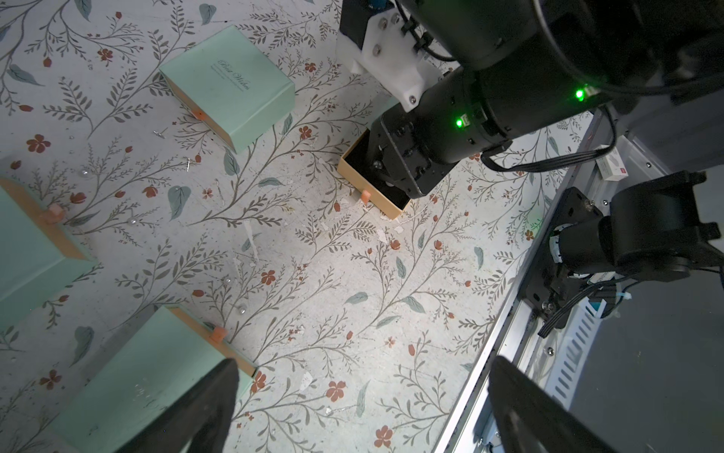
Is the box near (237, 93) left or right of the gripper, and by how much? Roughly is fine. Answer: 12 centimeters left
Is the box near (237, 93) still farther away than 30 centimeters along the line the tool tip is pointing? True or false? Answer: false
